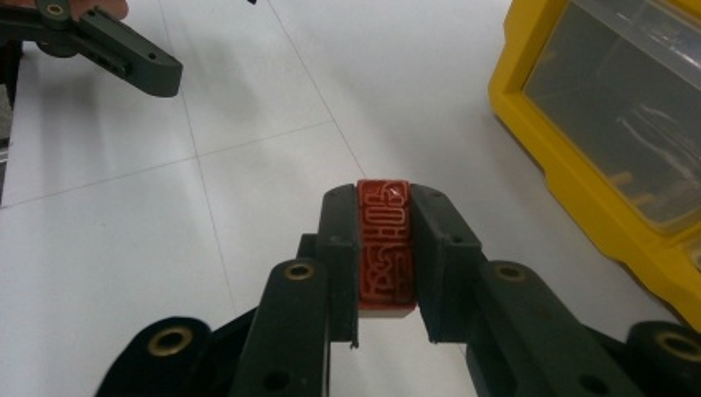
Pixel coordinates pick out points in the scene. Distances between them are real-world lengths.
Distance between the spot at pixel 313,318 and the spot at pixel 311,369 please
roughly 1.0 cm
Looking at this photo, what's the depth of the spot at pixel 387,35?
roughly 30.7 cm
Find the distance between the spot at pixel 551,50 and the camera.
roughly 20.0 cm
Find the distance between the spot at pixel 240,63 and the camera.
roughly 27.8 cm
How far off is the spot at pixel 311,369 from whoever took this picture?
roughly 4.8 cm
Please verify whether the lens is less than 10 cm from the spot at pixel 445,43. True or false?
false
